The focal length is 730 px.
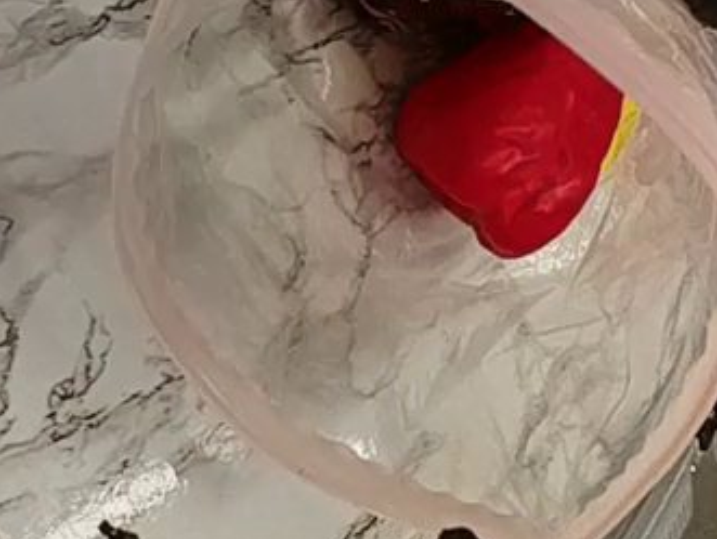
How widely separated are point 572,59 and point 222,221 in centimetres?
13.2

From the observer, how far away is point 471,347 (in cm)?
31.6

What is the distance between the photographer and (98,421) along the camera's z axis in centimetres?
19.1

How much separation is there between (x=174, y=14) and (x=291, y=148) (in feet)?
0.202

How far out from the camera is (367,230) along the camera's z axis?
0.270 m

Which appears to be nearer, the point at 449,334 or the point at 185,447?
the point at 185,447

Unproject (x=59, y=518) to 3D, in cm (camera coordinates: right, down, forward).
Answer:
(-8.0, 7.0, 18.1)

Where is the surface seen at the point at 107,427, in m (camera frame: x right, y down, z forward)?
(-0.069, 0.045, 0.193)

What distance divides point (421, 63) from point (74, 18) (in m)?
0.154

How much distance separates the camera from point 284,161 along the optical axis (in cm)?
24.3

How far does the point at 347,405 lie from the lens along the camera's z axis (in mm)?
260

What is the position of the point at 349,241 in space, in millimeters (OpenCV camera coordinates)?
(-3, -10, 263)

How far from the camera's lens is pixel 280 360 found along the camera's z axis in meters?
0.239

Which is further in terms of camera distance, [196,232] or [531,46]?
[531,46]

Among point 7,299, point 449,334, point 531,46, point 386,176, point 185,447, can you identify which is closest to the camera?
point 7,299

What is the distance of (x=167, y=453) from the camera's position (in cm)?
20.7

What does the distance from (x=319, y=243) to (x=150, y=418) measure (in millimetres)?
86

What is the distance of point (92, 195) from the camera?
0.191 meters

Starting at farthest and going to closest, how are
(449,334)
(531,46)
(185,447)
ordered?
1. (449,334)
2. (531,46)
3. (185,447)

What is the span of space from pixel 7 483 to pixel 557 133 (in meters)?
0.200

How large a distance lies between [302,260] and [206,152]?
0.167ft

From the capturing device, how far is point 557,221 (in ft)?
0.826

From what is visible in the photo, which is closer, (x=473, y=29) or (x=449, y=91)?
(x=449, y=91)
